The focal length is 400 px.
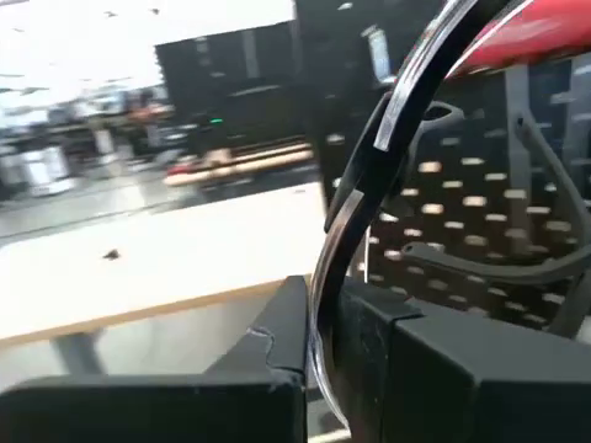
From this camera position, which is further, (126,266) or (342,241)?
(126,266)

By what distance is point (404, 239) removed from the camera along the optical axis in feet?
0.800

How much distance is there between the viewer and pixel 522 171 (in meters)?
0.217

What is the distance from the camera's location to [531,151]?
8.34 inches

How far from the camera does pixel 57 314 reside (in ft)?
2.910

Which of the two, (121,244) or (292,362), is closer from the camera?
(292,362)

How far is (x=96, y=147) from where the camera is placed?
144.99 inches

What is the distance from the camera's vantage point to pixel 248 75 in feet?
7.592

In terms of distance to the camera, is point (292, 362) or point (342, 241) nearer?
point (292, 362)

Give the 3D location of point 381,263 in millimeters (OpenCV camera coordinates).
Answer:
(53, 27, 250)

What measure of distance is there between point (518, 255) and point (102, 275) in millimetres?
1053

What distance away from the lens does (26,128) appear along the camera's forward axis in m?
3.653

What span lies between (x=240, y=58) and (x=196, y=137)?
20.63 inches

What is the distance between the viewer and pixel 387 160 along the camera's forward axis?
84 mm

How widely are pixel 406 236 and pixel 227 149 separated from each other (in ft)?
7.389

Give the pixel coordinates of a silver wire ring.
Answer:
[385,160]

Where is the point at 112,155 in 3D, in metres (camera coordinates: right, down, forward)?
(-1.728, -0.622, 3.729)

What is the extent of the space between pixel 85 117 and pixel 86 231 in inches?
103.55
